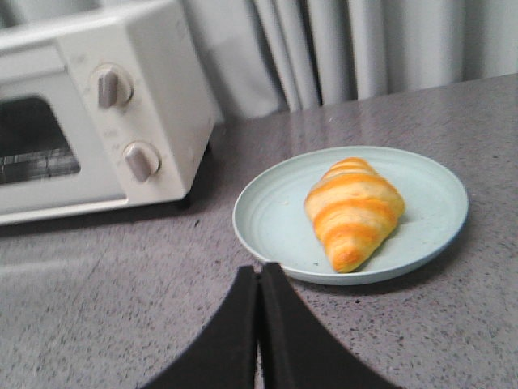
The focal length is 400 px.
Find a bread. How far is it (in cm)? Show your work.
Location: (354, 208)
Edge pixels: (321, 243), (381, 177)
Apparent size = sqrt((381 - 321)**2 + (243 - 177)**2) = 89 px
Actual size ~ 7.5 cm
Depth = focal length * actual size / apparent size = 400 * 7.5 / 89 = 33.7 cm
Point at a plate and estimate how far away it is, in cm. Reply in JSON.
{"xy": [272, 224], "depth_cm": 37.8}
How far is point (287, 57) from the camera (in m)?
0.62
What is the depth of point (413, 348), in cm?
24.5
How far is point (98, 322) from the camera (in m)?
0.32
